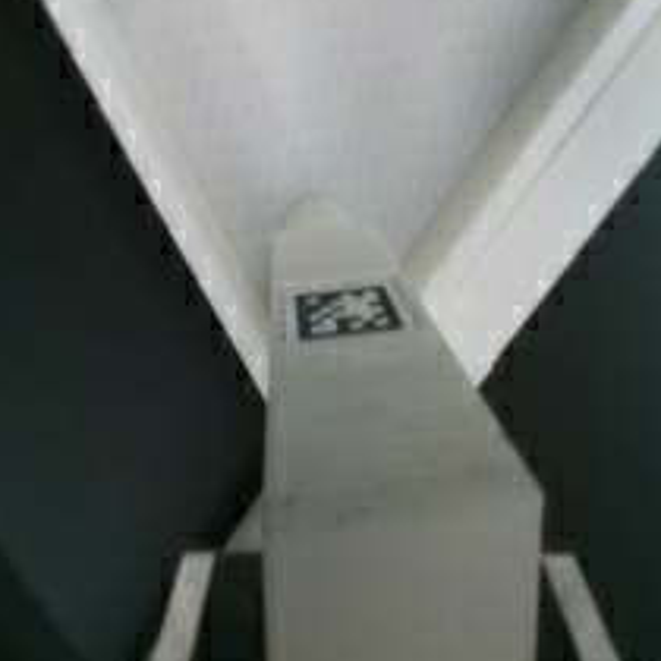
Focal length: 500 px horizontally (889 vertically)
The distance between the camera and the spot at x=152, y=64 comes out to 163 mm.
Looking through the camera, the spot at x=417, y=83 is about 171 mm away.
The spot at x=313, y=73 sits 168 mm from the camera.
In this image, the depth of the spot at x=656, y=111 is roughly 156 mm.
